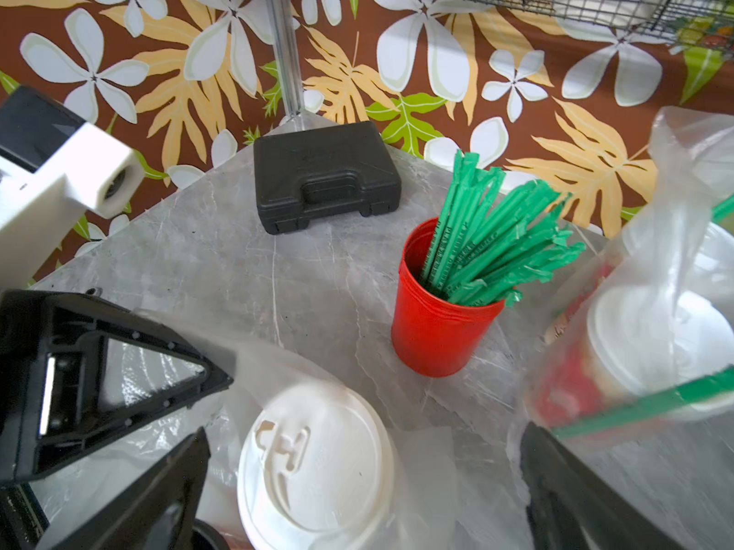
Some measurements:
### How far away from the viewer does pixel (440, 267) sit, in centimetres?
around 32.4 centimetres

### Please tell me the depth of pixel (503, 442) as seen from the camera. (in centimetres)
around 34.3 centimetres

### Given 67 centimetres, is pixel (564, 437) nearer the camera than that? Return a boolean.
true

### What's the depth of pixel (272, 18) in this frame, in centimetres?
around 63.0 centimetres

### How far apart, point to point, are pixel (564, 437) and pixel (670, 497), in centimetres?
around 12.5 centimetres

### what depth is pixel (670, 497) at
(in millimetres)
around 318 millimetres

